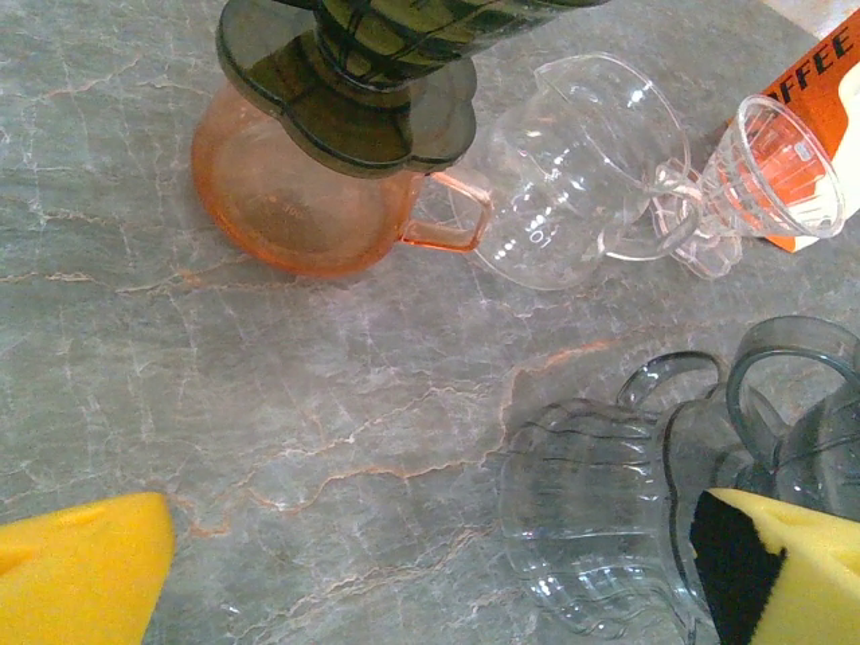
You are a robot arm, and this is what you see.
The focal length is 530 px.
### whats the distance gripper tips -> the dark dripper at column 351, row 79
~13.7cm

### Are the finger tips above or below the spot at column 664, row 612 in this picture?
above

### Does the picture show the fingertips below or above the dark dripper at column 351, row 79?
below

